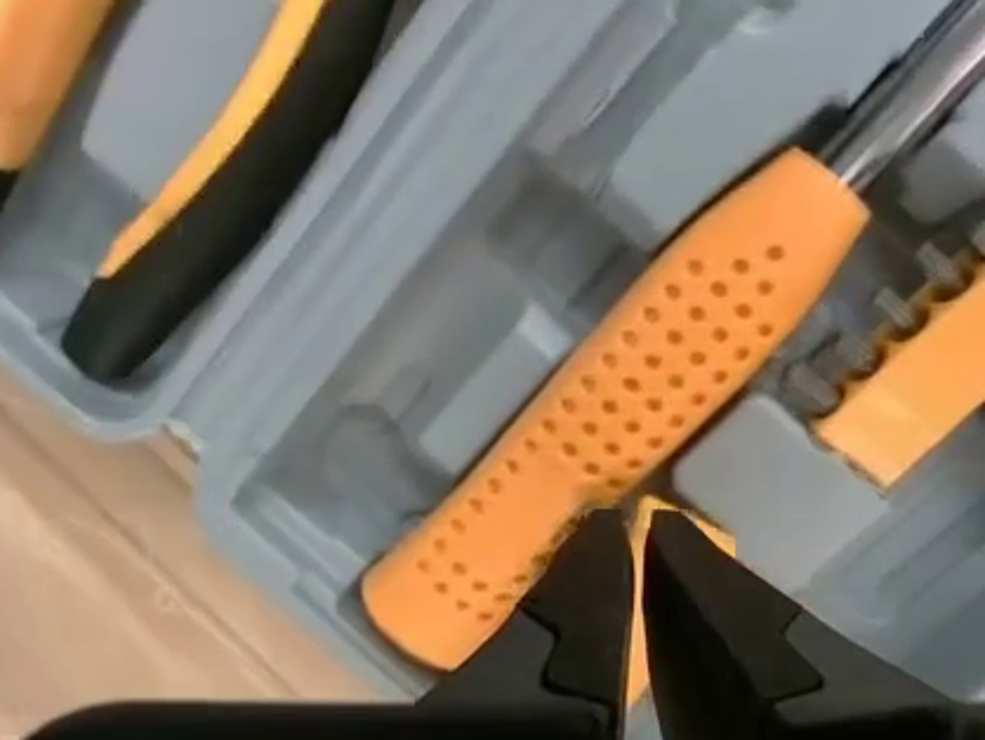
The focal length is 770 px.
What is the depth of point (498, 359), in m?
0.13
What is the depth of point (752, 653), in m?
0.07
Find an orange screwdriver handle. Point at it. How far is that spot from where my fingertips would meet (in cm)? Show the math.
Where the fingertips would meet: pixel (658, 556), depth ≈ 10.9 cm
Orange screwdriver handle: pixel (717, 302), depth ≈ 11.0 cm
Ahead = object depth - fingertip depth = 11.0 - 10.9 = 0.1 cm
Right of the fingertips ≈ 0.9 cm
Down from the fingertips ≈ -3.6 cm
Straight-line distance = √(ahead² + right² + down²) = √(0.1² + 0.9² + (-3.6)²) = 3.7 cm
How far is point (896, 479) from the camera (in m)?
0.12
